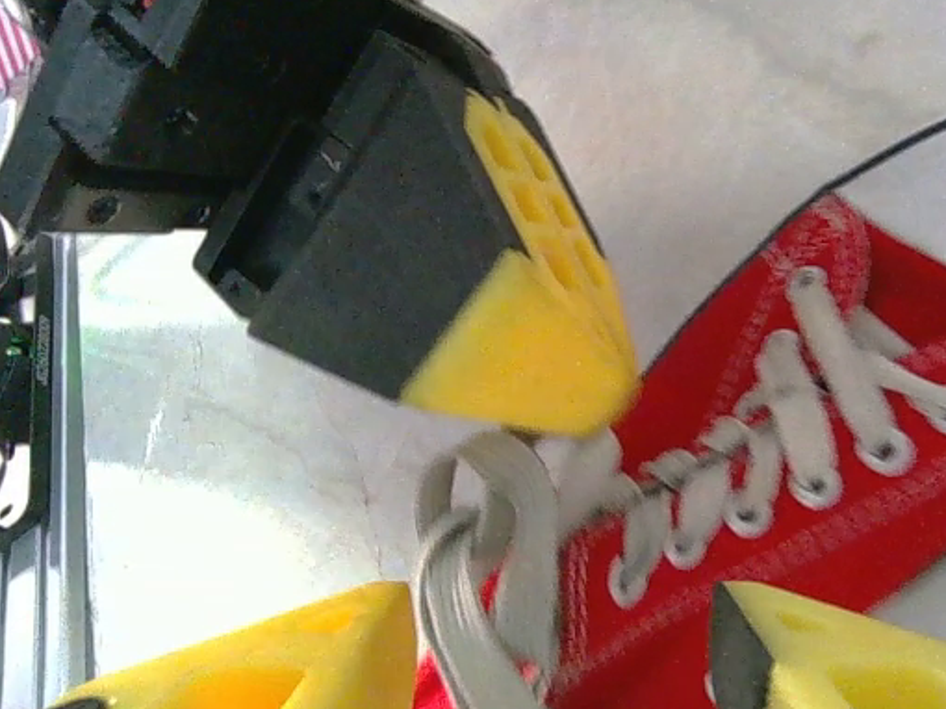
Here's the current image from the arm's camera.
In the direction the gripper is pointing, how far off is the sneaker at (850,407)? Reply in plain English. Around 6.3cm forward.
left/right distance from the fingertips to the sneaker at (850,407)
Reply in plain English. Maybe 6.0cm to the right.
